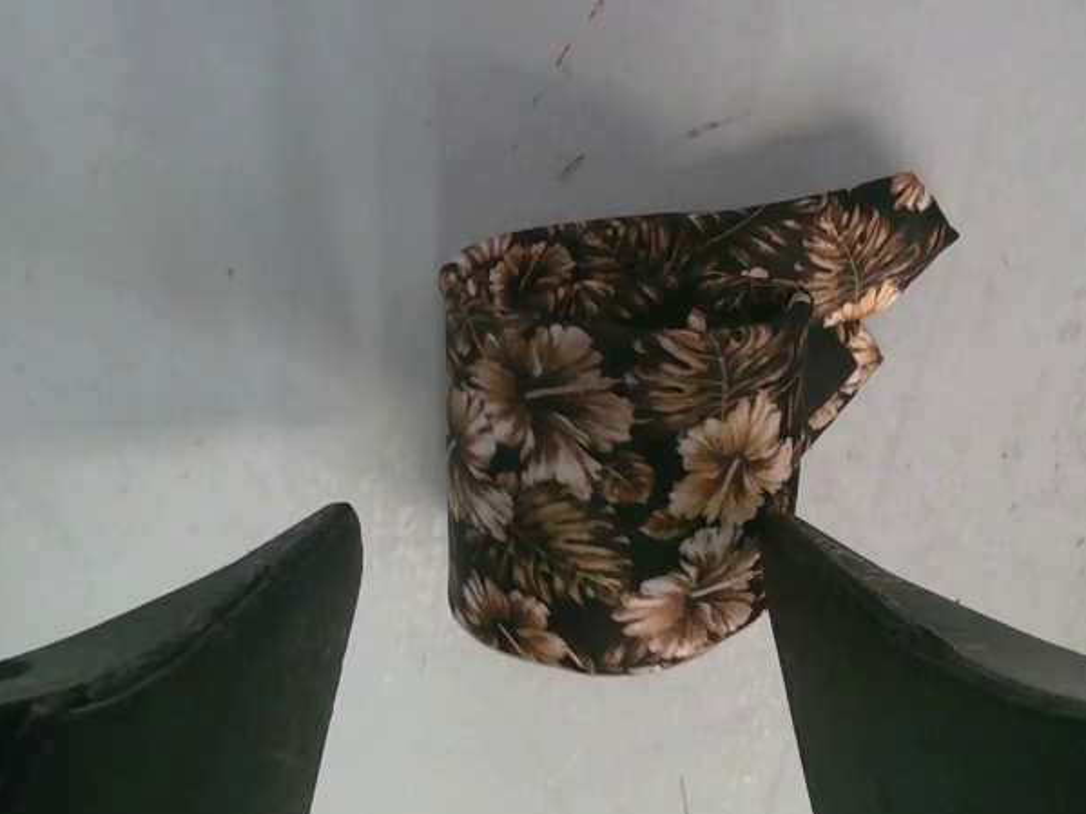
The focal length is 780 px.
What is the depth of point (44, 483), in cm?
16.0
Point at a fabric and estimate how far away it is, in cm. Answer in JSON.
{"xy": [660, 348], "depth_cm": 12.0}
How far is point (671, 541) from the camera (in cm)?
13.6
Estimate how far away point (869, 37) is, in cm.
17.3
